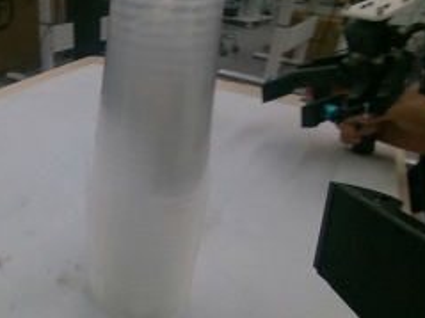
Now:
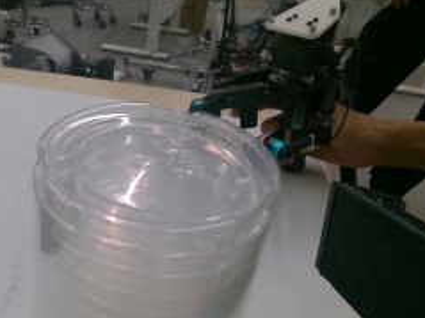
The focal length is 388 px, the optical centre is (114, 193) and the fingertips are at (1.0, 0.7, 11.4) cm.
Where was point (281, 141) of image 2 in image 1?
[337, 105]
